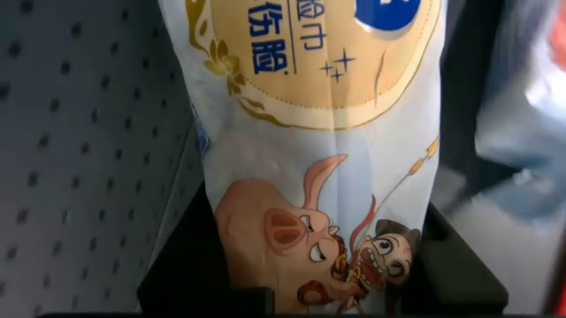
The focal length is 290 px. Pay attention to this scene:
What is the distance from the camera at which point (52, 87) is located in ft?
0.640

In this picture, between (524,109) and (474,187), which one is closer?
(524,109)

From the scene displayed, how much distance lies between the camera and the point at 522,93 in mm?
122

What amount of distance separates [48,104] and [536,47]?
274mm

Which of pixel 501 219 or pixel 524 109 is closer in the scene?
pixel 524 109

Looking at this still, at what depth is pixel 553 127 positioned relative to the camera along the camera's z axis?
11.9 centimetres

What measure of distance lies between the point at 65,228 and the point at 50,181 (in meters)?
0.040

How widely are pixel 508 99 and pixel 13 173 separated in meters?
0.288

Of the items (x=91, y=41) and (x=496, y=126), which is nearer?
(x=496, y=126)

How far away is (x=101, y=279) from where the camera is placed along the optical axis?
258 millimetres

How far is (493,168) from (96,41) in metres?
0.300

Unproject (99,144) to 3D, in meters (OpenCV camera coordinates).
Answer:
(-0.143, -0.016, 0.228)

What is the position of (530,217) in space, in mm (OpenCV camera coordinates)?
(167, 36, 194)

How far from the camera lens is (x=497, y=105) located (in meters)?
0.140

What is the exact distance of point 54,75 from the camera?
0.194m

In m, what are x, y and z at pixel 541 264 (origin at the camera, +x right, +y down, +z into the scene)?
(0.168, 0.065, 0.187)

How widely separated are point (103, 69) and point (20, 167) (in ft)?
0.284

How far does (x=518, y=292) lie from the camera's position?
0.190 meters

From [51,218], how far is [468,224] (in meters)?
0.305

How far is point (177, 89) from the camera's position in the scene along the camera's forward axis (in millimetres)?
264

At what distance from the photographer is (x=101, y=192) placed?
0.238 metres
